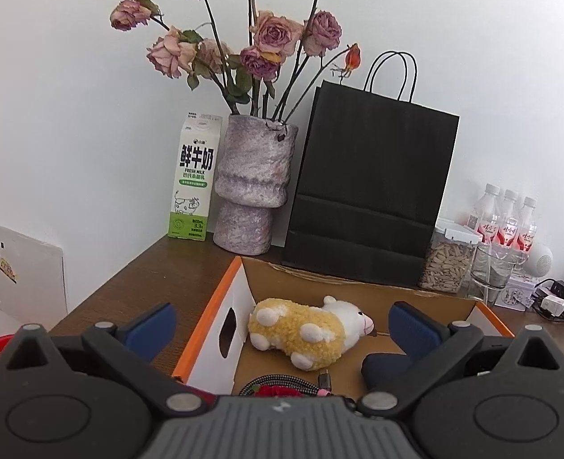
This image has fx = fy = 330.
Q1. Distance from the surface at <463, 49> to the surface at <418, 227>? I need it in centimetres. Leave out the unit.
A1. 40.9

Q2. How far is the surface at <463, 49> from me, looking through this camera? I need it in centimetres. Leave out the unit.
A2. 56.6

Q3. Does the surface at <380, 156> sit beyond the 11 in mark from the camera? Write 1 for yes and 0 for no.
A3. 1

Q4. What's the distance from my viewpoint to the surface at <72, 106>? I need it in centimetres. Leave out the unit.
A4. 65.7

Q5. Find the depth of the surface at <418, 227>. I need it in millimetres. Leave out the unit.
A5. 559

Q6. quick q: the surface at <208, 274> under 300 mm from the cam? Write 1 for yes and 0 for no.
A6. 0

